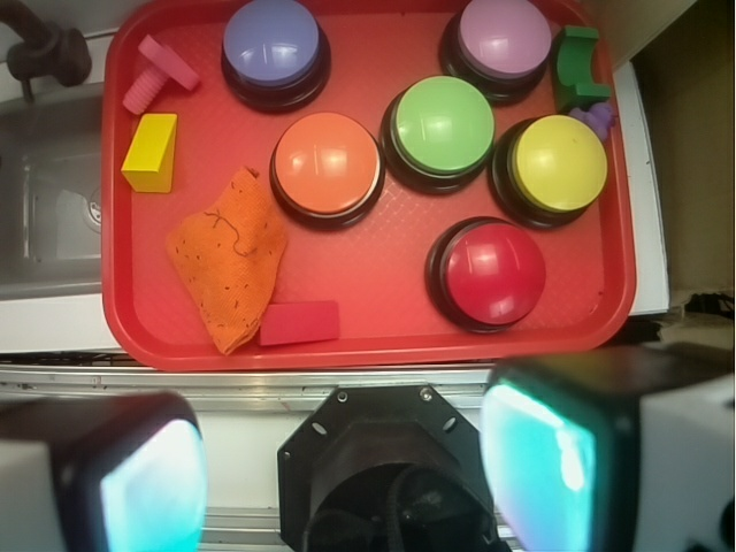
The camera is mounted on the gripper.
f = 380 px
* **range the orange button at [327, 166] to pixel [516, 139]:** 0.146 meters.
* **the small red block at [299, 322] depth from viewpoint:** 0.284 meters.
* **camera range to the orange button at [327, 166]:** 0.265 meters.
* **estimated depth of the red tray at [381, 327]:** 0.297 meters.
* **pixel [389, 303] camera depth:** 0.297 meters.
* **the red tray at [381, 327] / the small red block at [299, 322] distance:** 0.064 meters.
